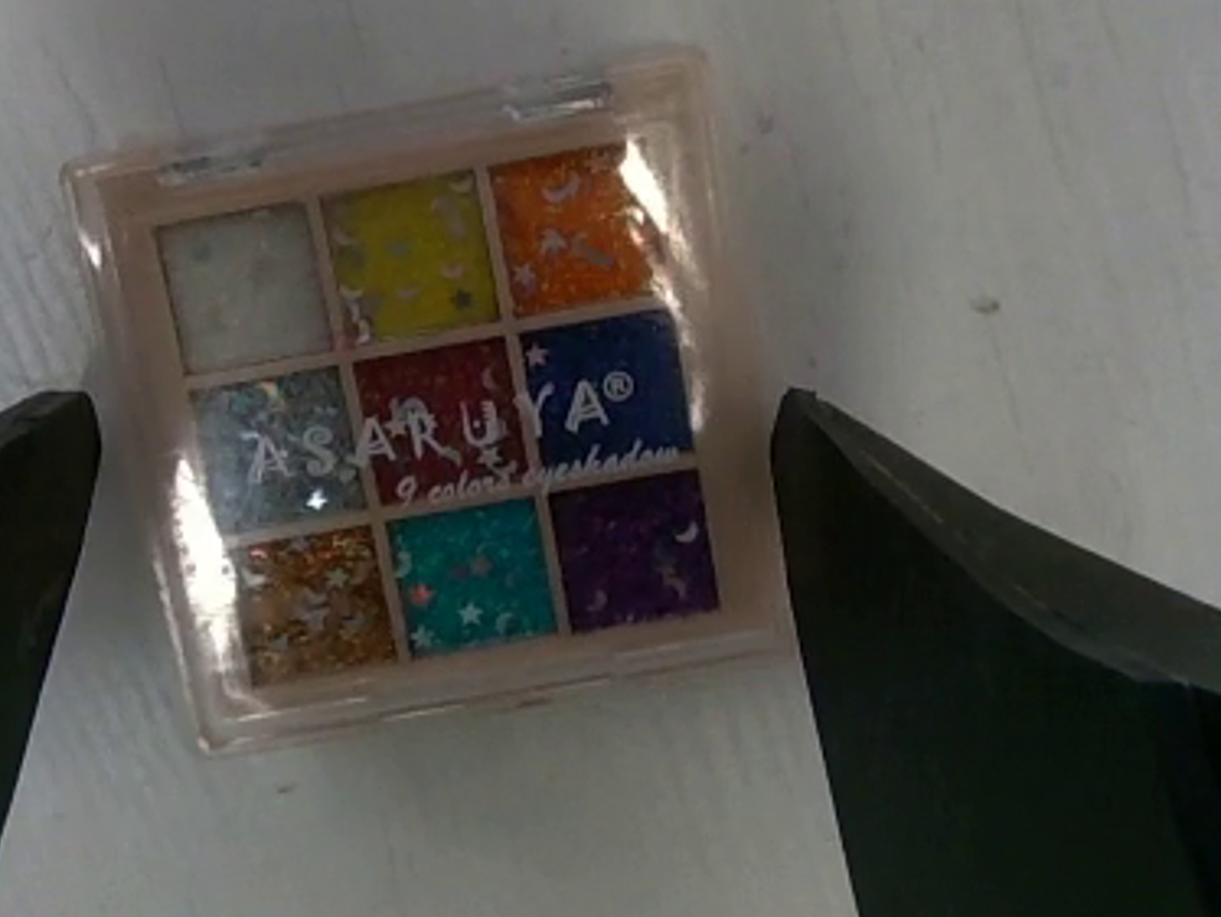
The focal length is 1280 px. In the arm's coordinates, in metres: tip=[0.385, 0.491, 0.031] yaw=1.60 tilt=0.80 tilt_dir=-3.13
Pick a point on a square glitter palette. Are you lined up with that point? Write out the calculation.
Square glitter palette: at (429, 344)
Going straight down, the gripper lands at: (430, 425)
Offset right in the picture ≈ 0.000 m
Offset up in the picture ≈ 0.010 m
Picture right, in the arm's axes = (cos(yaw), sin(yaw)) = (cos(1.60), sin(1.60)) = (-0.029, 1.000)
Picture up, in the arm's axes = (-sin(yaw), cos(yaw)) = (-1.000, -0.029)
Move = offset right * picture right + offset up * picture up = 0.000 * (-0.029, 1.000) + 0.010 * (-1.000, -0.029) = (-0.010, 0.000) m
Goal = tip + move = (0.385, 0.491) + (-0.010, 0.000) = (0.375, 0.491) m
Distance to move = sqrt((-0.010)^2 + 0.000^2) = 0.010 m
Lined up (within 0.02 m)? 0.010 < 0.02, so yes
